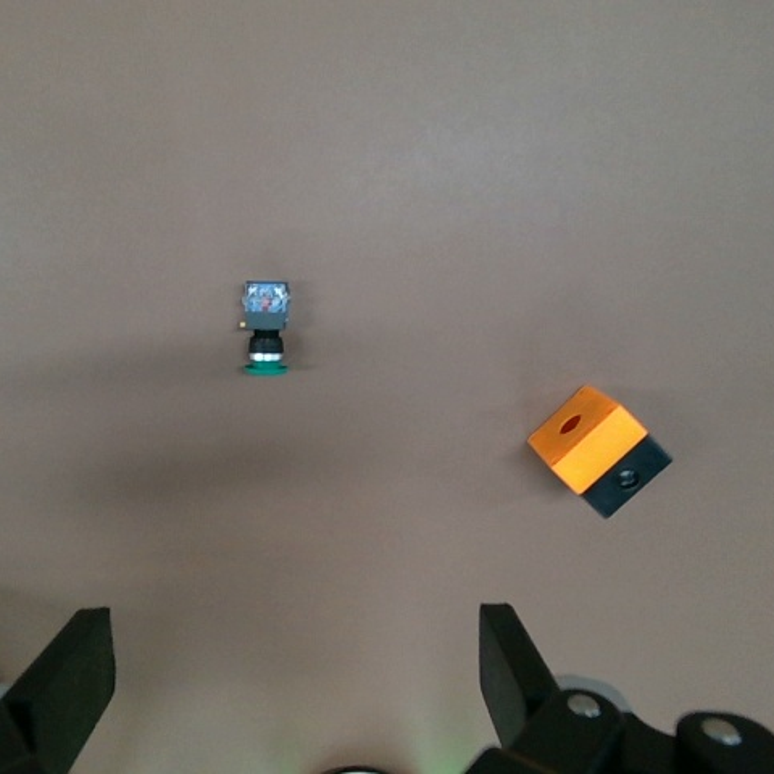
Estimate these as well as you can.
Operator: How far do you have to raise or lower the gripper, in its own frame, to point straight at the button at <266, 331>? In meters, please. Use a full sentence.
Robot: For the arm to point straight at the button at <266, 331>, its up/down shift in the gripper frame is 0.066 meters up.
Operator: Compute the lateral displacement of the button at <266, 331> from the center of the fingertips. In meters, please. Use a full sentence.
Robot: Taken left-right from the claw, the button at <266, 331> is located 0.045 meters left.
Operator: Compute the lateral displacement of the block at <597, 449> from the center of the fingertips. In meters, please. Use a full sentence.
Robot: Taken left-right from the claw, the block at <597, 449> is located 0.216 meters right.
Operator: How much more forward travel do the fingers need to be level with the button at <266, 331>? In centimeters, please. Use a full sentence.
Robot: Counting only the direction the gripper points, the button at <266, 331> is ahead of the jaw tips by 37.1 centimeters.
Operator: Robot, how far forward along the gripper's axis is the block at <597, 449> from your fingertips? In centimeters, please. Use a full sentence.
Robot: In the pointing direction, the distance still to close between the jaws and the block at <597, 449> is 31.8 centimeters.
